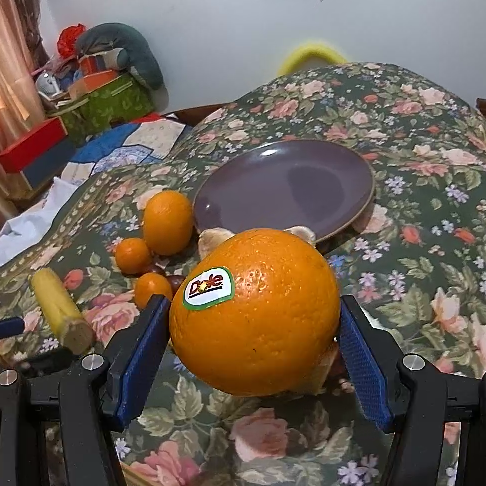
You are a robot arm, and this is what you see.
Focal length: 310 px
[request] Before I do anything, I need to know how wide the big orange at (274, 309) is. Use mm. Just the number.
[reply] 59
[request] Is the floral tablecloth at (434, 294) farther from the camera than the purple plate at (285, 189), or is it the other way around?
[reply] purple plate
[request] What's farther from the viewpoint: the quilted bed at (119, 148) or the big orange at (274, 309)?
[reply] quilted bed
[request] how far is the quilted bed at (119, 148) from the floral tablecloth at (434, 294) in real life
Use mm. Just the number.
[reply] 1061
